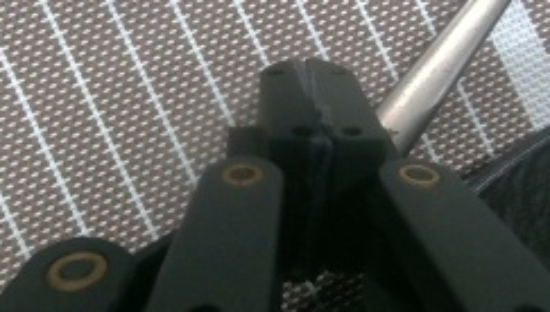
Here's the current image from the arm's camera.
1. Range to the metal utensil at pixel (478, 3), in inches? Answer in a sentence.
From the viewpoint of this photo, the metal utensil at pixel (478, 3) is 4.4 inches away.
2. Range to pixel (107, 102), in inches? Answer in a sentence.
From the viewpoint of this photo, pixel (107, 102) is 4.1 inches away.
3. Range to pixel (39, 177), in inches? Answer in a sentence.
From the viewpoint of this photo, pixel (39, 177) is 4.0 inches away.
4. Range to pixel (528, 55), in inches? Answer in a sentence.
From the viewpoint of this photo, pixel (528, 55) is 4.5 inches away.
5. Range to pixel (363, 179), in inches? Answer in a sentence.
From the viewpoint of this photo, pixel (363, 179) is 3.3 inches away.
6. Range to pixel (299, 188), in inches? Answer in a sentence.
From the viewpoint of this photo, pixel (299, 188) is 3.3 inches away.
